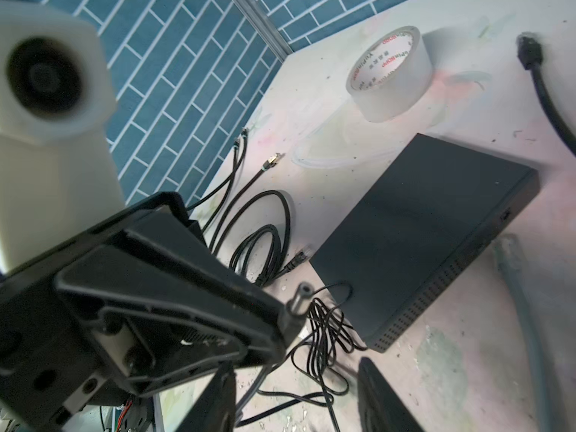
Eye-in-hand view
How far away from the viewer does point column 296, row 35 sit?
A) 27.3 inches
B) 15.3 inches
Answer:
A
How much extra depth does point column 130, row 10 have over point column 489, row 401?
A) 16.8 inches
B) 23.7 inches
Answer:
A
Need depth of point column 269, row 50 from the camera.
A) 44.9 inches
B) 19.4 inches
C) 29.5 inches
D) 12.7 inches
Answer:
C
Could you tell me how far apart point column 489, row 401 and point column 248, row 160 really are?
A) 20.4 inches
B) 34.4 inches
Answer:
A
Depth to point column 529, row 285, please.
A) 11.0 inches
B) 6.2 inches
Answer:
B
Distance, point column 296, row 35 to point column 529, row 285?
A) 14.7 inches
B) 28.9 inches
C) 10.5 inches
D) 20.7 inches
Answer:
B
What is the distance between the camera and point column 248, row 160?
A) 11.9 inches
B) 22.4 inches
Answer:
B
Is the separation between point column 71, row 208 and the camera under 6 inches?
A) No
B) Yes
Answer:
B
